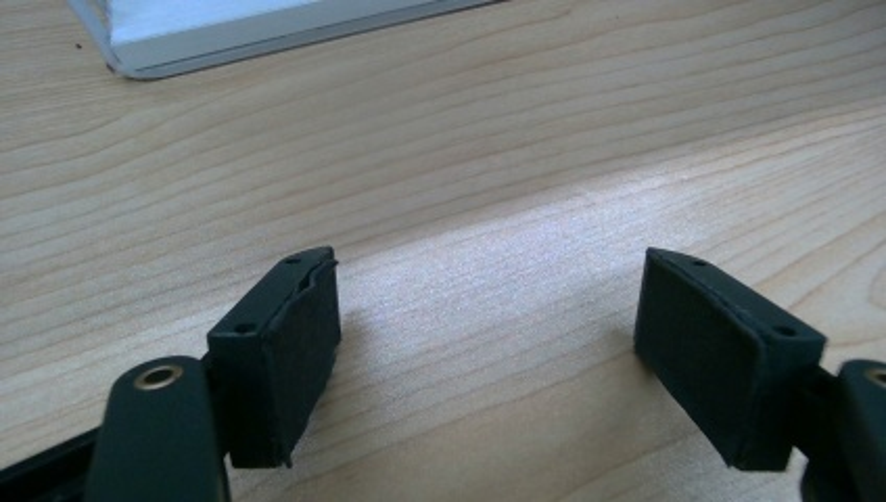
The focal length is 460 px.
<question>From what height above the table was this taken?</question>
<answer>10.1 cm.</answer>
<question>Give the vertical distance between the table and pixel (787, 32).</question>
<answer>0.0 cm.</answer>
